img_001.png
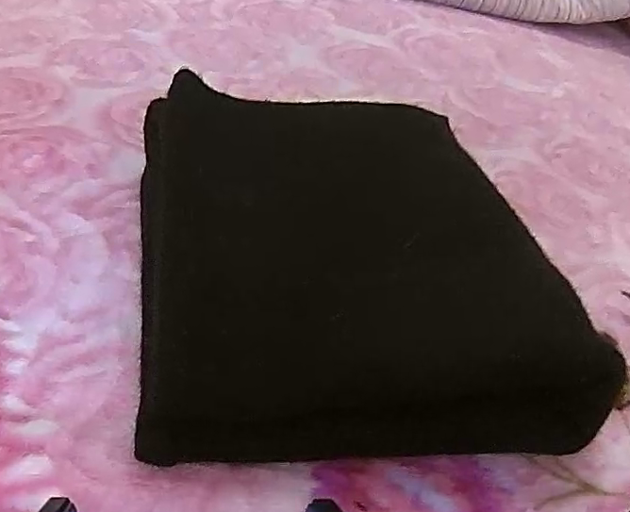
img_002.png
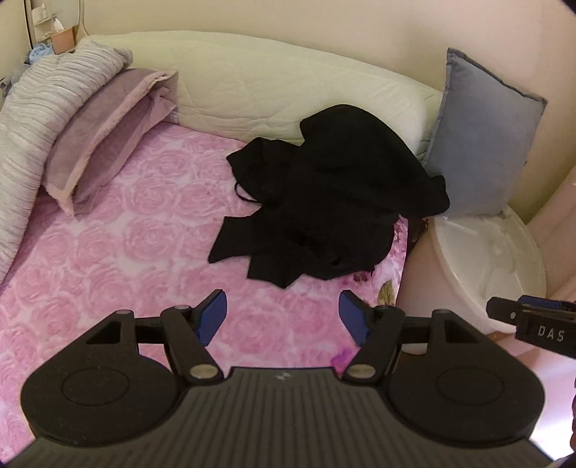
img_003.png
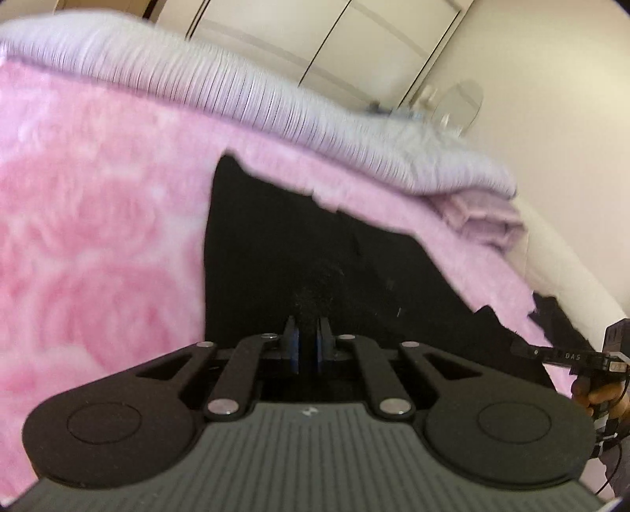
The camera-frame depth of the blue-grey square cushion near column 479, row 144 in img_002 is 18.9 in.
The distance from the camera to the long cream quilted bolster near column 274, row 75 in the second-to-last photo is 23.9 in.
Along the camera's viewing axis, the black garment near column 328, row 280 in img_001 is 11.4 in out.
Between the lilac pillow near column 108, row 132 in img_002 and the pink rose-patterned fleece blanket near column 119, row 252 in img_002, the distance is 12.2 in.
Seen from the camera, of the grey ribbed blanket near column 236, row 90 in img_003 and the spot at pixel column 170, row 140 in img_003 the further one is the grey ribbed blanket near column 236, row 90 in img_003.
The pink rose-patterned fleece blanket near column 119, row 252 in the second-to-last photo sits 20.8 in from the camera.
